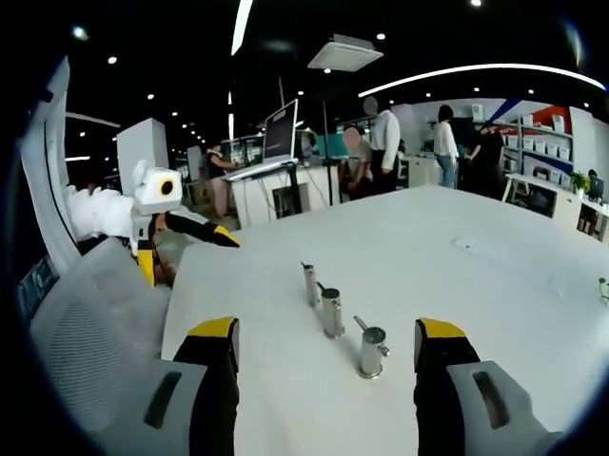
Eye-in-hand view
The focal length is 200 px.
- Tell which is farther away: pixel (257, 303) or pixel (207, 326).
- Pixel (257, 303).
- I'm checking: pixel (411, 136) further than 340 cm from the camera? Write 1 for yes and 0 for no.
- 1
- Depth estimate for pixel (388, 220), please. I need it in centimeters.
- Roughly 54.8 cm.
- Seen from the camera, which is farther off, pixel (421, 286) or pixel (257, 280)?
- Pixel (257, 280).
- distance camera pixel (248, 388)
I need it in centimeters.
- Roughly 15.5 cm.
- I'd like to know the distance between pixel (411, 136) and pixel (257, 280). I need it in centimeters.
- Roughly 598.2 cm.
